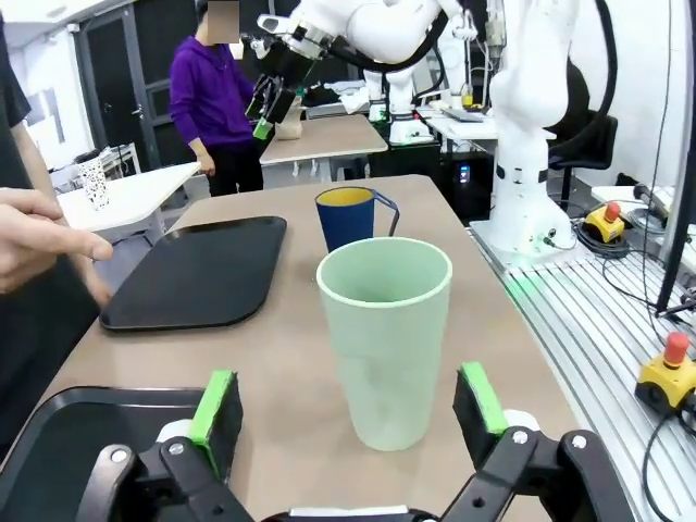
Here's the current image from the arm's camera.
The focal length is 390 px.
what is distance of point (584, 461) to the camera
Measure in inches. 3.1 inches.
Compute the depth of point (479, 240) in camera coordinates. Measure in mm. 889 millimetres.
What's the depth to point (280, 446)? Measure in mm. 318 millimetres.
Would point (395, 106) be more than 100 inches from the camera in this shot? No.
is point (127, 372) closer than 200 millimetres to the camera No.
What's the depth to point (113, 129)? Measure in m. 4.489 metres.
